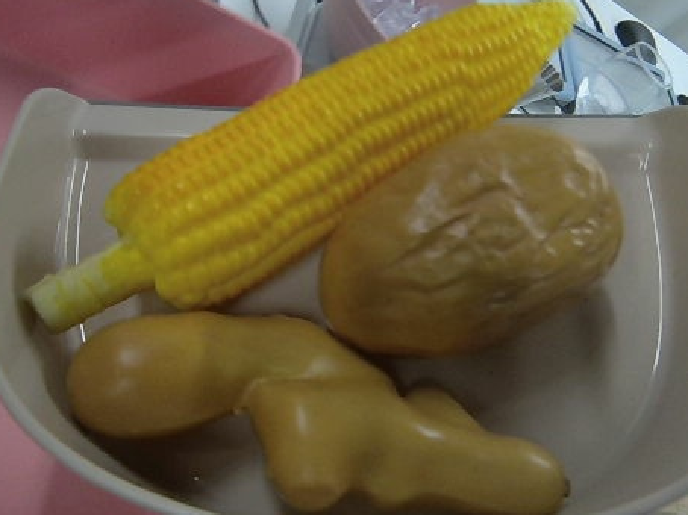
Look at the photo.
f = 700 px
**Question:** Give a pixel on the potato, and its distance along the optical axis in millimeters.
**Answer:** column 469, row 240, 170 millimeters

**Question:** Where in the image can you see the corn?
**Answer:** column 332, row 181

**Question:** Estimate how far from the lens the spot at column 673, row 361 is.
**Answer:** 215 millimeters

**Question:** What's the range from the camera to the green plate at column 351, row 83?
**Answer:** I can't see the green plate here.

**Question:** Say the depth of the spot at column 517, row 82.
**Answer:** 200 millimeters

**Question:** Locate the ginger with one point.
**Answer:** column 318, row 430

